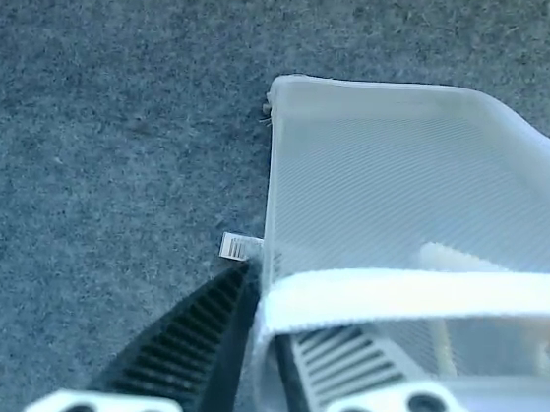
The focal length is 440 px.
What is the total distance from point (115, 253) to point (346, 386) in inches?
9.07

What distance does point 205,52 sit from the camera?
282mm

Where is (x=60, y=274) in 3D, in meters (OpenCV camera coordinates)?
(-0.136, 0.044, 0.285)

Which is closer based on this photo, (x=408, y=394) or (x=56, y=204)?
(x=408, y=394)

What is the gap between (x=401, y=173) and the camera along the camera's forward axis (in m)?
0.246

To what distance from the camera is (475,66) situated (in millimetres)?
276

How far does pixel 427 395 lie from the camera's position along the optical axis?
3.00 inches

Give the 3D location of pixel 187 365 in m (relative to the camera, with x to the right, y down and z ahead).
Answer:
(-0.018, 0.033, 0.091)

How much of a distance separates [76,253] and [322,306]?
0.744 ft

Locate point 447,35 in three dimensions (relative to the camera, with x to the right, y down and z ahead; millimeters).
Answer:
(107, -106, 277)

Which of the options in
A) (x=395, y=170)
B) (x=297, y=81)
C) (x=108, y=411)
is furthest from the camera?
(x=297, y=81)

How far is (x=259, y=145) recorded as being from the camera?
280mm

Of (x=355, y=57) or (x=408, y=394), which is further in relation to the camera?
(x=355, y=57)

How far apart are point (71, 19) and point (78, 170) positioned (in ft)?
0.318

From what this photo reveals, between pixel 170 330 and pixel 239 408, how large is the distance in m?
0.206

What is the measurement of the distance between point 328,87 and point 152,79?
11.1 centimetres

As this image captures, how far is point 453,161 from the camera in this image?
0.254m

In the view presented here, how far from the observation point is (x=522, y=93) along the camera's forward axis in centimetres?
27.5

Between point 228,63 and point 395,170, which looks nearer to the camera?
point 395,170

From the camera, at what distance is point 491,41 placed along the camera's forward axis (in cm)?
27.6

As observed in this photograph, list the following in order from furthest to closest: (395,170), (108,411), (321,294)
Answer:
(395,170), (321,294), (108,411)

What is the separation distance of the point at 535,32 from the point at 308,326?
268mm

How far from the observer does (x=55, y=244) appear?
0.936ft
